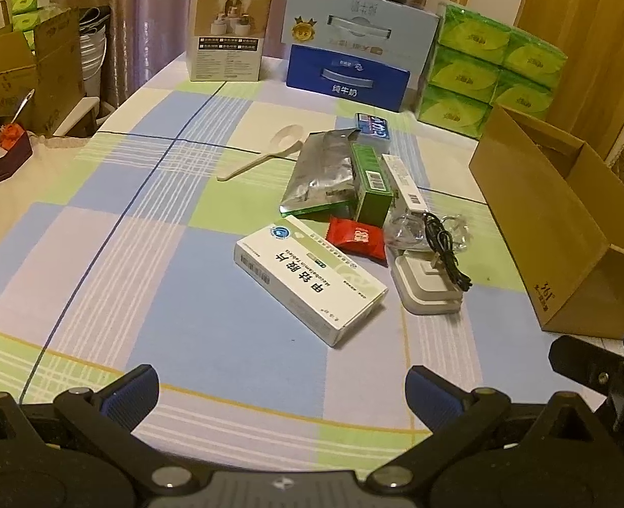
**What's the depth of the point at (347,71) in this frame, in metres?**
0.648 m

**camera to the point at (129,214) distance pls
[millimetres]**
357 mm

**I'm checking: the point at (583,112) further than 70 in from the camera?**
no

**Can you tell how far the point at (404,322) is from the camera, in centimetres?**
32.8 cm

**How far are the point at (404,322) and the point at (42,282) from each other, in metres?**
0.328 m

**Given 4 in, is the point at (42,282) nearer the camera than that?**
no

